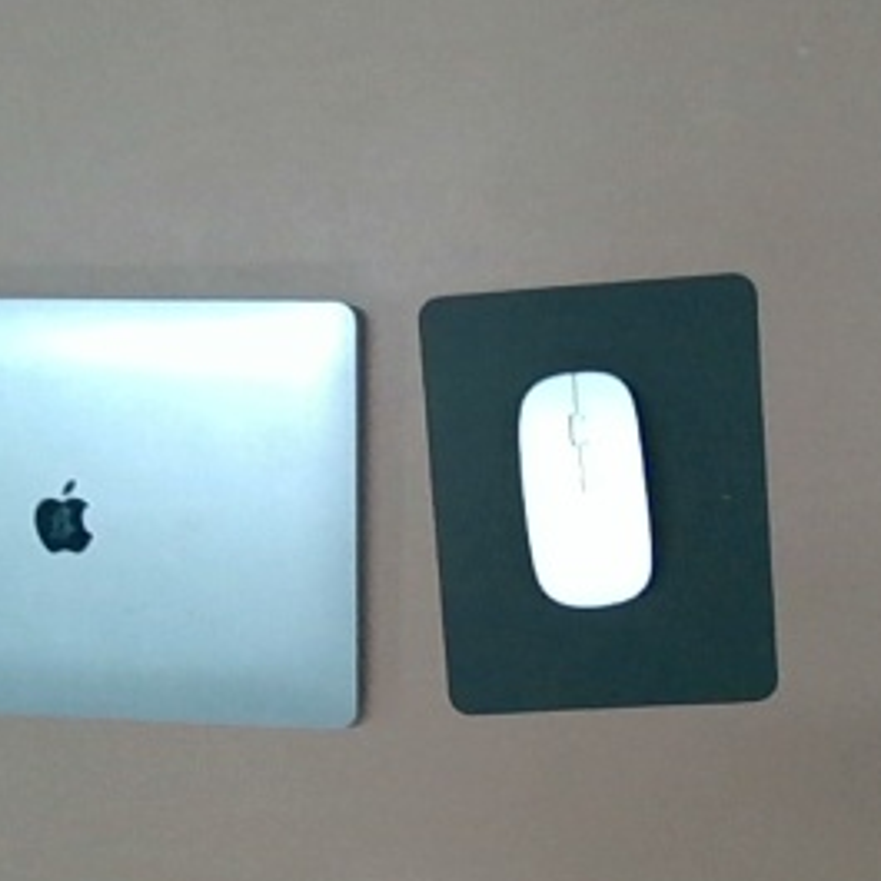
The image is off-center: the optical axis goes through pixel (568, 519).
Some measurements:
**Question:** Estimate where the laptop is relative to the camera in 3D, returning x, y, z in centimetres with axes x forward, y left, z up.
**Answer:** (64.6, 25.2, 0.6)

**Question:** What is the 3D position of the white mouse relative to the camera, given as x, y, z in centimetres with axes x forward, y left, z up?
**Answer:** (61.1, -0.7, 2.3)

